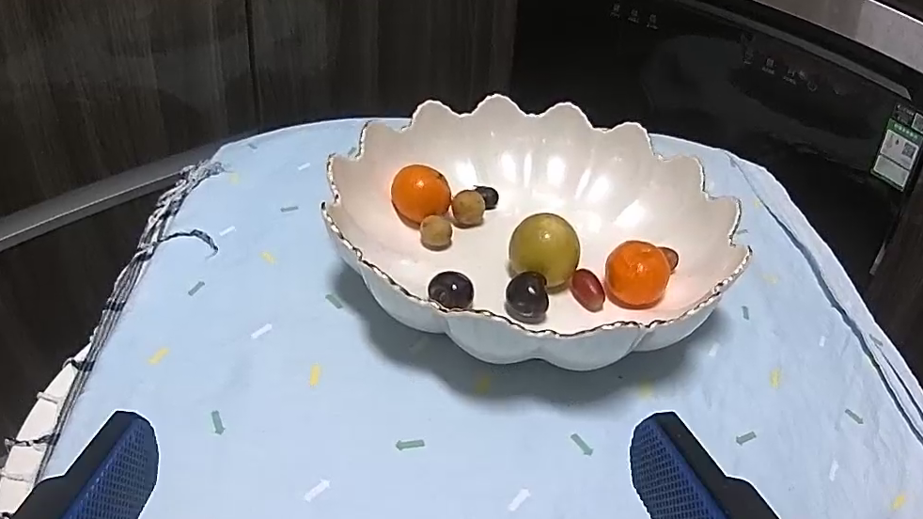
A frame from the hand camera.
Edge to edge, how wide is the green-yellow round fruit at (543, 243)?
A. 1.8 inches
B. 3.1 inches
A

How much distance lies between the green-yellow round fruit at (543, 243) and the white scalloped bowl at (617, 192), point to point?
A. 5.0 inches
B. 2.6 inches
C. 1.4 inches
A

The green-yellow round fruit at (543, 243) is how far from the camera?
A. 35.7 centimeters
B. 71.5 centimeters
A

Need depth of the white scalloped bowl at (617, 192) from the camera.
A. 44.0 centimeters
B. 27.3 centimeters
A

